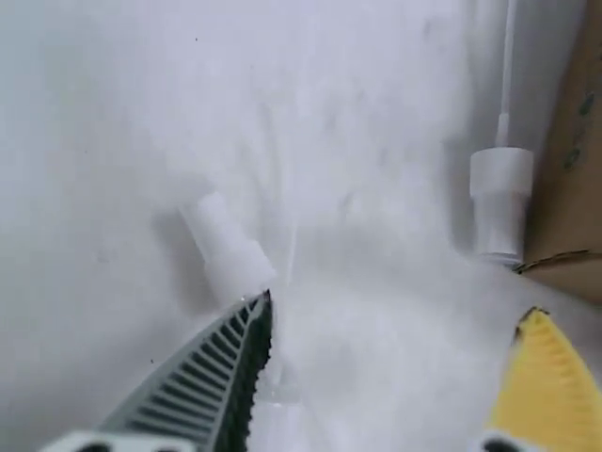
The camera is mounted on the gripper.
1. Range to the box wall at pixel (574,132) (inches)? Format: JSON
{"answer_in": 6.3}
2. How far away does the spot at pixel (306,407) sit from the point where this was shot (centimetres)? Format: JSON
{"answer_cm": 15.4}
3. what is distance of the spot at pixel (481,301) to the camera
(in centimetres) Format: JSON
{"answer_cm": 16.3}
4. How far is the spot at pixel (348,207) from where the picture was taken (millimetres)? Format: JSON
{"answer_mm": 163}
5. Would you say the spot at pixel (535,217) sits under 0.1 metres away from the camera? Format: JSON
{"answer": false}
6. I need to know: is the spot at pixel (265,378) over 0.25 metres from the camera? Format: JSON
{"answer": false}
